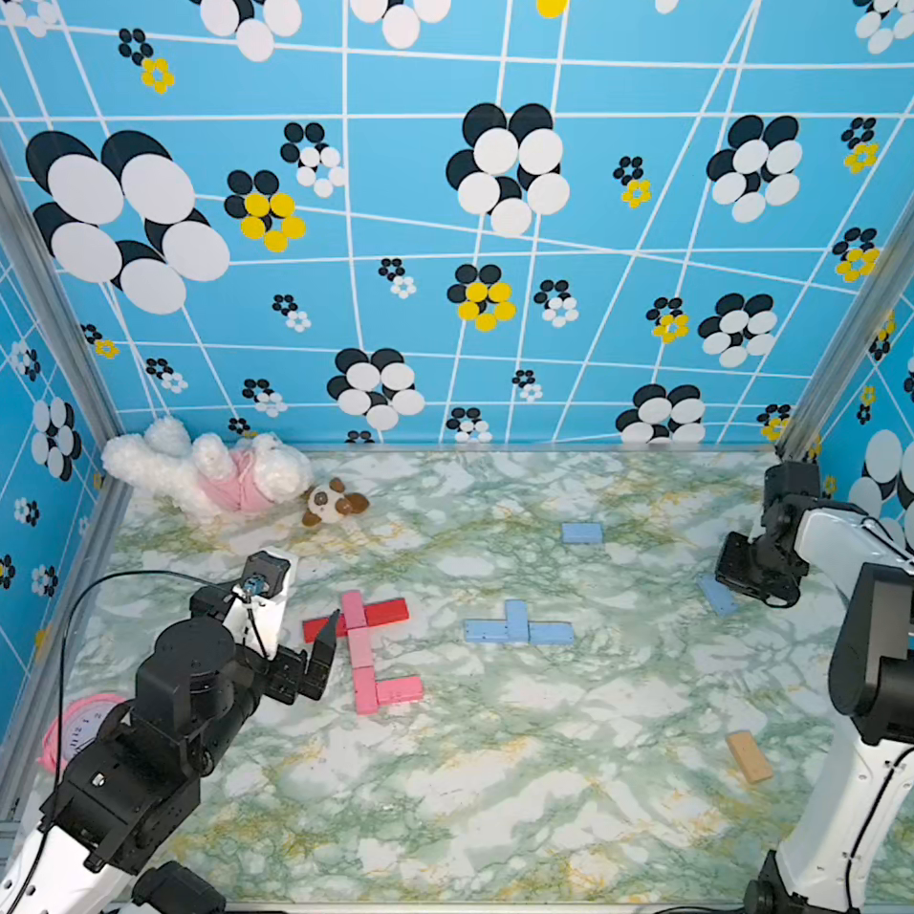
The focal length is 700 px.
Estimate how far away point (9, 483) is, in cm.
95.7
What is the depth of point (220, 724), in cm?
55.5
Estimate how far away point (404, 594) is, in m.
1.041
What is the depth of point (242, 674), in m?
0.590
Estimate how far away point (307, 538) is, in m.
1.107
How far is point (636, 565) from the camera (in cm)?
107.3
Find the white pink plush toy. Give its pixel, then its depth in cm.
(171, 472), 106.5 cm
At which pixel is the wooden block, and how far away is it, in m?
(748, 751), 0.883 m
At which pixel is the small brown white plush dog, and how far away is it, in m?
(334, 500), 1.111 m
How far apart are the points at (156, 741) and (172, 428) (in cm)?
75.2
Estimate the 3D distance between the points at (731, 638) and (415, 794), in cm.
49.8
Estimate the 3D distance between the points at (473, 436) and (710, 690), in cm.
56.6
